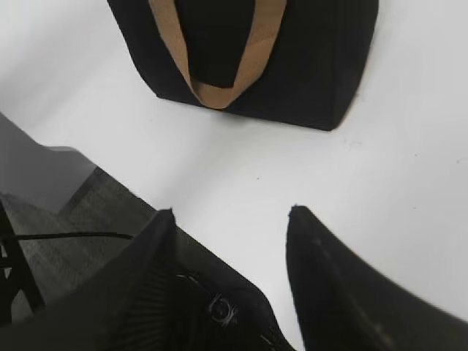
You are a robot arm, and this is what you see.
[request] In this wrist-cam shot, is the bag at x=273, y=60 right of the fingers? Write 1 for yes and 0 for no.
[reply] 1
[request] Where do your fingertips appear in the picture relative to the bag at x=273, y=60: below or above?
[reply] Below.
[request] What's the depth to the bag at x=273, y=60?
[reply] ~33.5 centimeters.
